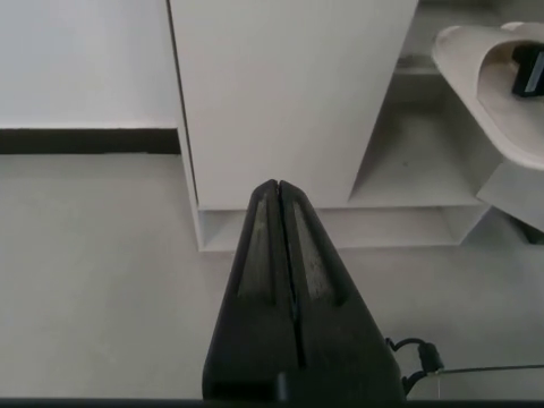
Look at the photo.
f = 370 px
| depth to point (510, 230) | 52.0 centimetres |
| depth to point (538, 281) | 47.0 centimetres |
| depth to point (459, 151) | 46.1 centimetres |
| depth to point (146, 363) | 37.1 centimetres |
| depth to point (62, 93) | 47.8 centimetres |
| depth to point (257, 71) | 29.4 centimetres |
